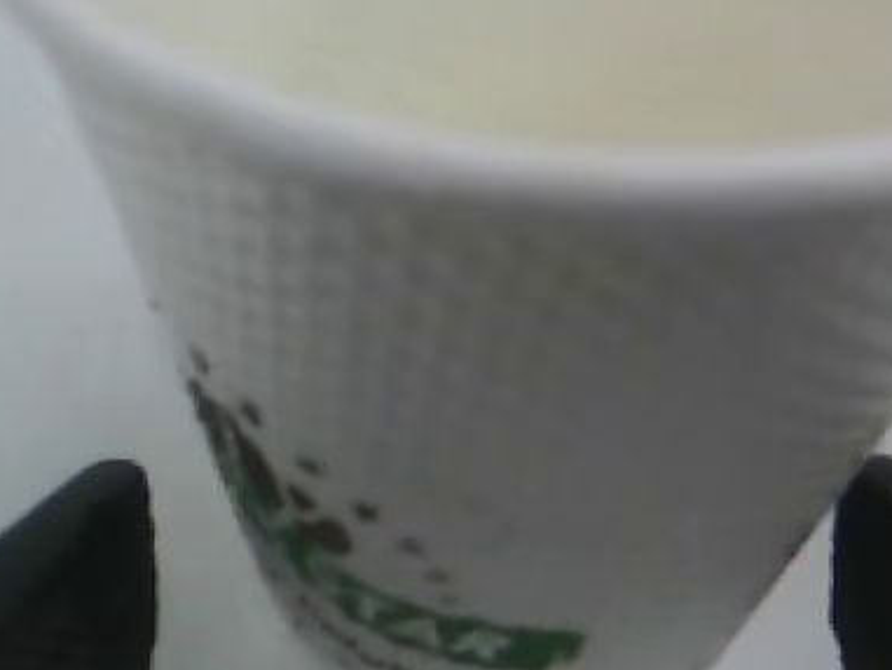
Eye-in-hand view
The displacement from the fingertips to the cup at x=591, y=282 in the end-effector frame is 5 mm to the right, 46 mm up and 39 mm back.
